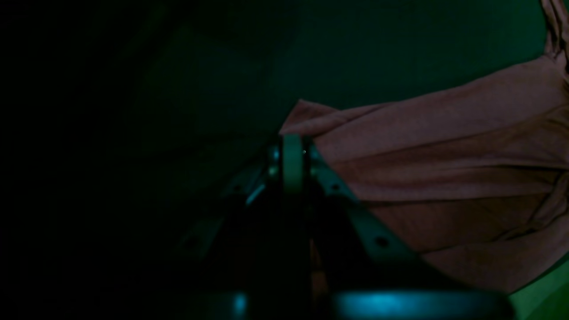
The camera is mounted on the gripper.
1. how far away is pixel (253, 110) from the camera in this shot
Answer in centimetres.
That's 24.0 cm.
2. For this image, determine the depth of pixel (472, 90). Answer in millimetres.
About 290 mm from the camera.
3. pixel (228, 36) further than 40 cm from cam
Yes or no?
No.
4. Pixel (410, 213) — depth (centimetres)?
Depth: 27.0 cm.
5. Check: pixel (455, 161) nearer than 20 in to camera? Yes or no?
Yes.
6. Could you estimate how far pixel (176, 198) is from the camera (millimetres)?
Close to 227 mm.
